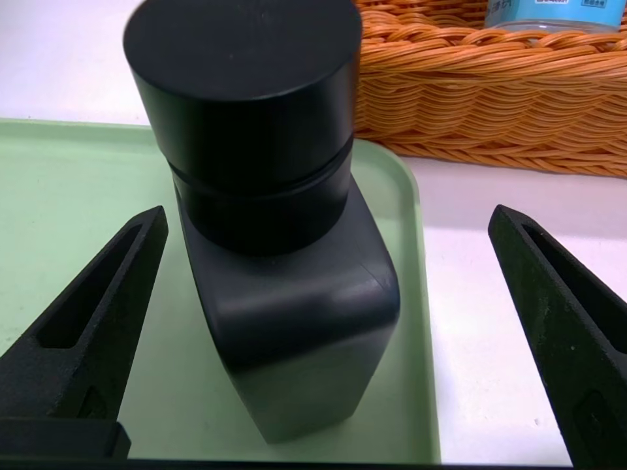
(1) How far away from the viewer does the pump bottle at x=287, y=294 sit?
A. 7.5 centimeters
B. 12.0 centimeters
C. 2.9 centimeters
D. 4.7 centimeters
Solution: A
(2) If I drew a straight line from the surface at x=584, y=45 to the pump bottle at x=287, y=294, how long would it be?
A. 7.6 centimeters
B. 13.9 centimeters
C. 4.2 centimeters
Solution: B
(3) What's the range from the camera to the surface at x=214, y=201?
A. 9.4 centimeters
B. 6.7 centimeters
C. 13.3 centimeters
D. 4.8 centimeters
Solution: B
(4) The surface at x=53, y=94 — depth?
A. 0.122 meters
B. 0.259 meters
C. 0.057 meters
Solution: B
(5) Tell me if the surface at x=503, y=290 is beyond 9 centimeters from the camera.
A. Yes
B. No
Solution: A
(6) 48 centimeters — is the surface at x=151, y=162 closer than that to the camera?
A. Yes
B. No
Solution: A
